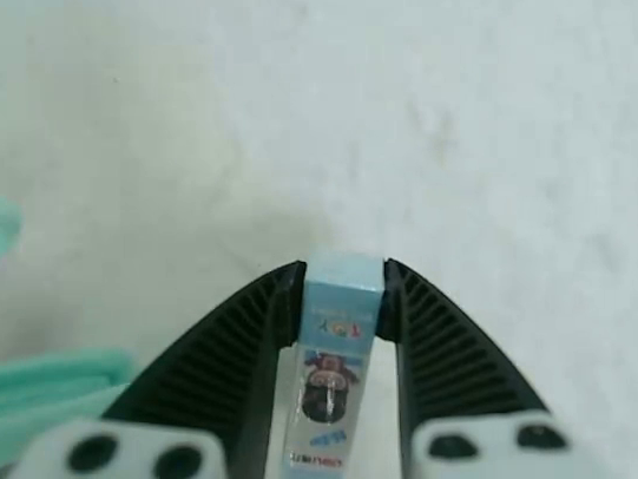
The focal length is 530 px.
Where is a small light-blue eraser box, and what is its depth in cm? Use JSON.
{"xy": [335, 336], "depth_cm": 12.8}
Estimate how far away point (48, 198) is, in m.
0.195
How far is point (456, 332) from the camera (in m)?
0.108
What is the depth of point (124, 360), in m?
0.182
